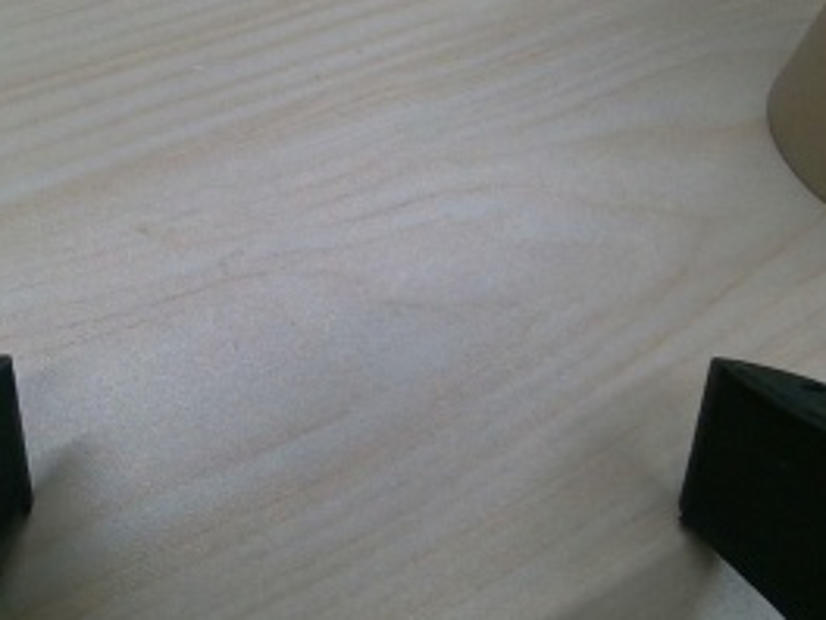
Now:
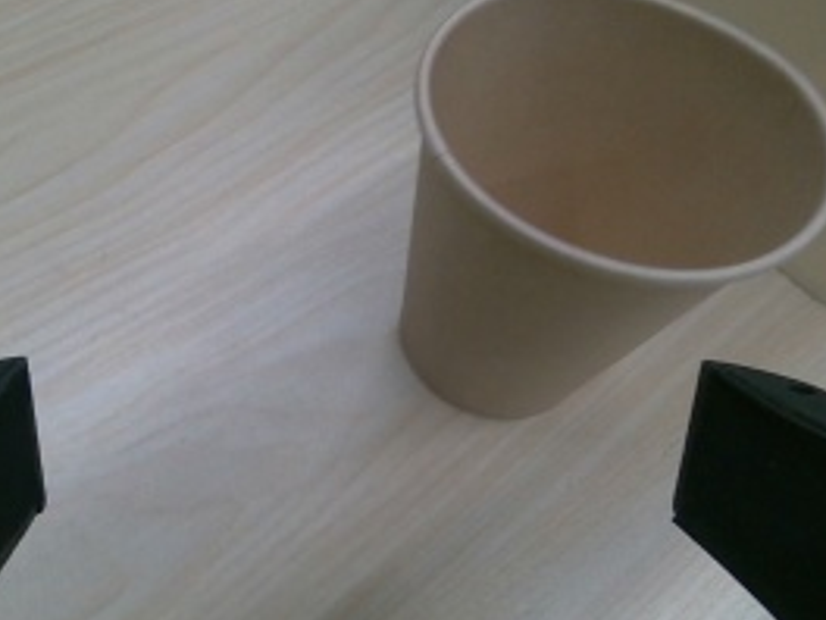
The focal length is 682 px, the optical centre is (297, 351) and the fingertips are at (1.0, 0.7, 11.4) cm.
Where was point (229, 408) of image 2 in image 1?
[515, 186]
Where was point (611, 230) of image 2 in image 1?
out of view
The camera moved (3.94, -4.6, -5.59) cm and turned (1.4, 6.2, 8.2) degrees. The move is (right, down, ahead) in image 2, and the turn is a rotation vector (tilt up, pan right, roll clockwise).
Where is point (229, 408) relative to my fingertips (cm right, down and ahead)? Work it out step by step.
Same point in image 1: (515, 186)
Lens distortion: small
Corrected for the turn = (515, 186) rotated by (-1.4, -6.2, -8.2) degrees = (412, 184)
Shift in y = 184 − 408 = -224 px
Pixels from centre = 184 − 351 = -167 px
Depth = (focal length × move down − pixels from centre × move ahead) ÷ shift = (682 × (-4.6) − (-167) × (-5.59)) ÷ (-224) = (-3137.2 − 933.53) ÷ (-224) = -4070.73 ÷ (-224) = 18.2 cm
Right of the camera = (x − centre x) × depth ÷ focal length = (229 − 297) × 18.2 ÷ 682 = -1.8 cm
Down from the camera = (y − centre y) × depth ÷ focal length = (408 − 351) × 18.2 ÷ 682 = 1.5 cm
From the fingertips = (right, down, depth) − fingertips = (-1.8, 1.5, 18.2) − (1.0, 0.7, 11.4) = (-2.8, 0.8, 6.8) cm
Between the fingers? no
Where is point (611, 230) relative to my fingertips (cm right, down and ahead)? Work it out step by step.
Same point in image 1: out of view, so can't triangulate
Estimated depth ≈ 17.6 cm
Right of the camera = (x − centre x) × depth ÷ focal length = (611 − 297) × 17.6 ÷ 682 = 8.1 cm
Down from the camera = (y − centre y) × depth ÷ focal length = (230 − 351) × 17.6 ÷ 682 = -3.1 cm
From the fingertips = (right, down, depth) − fingertips = (8.1, -3.1, 17.6) − (1.0, 0.7, 11.4) = (7.1, -3.8, 6.2) cm
Between the fingers? no
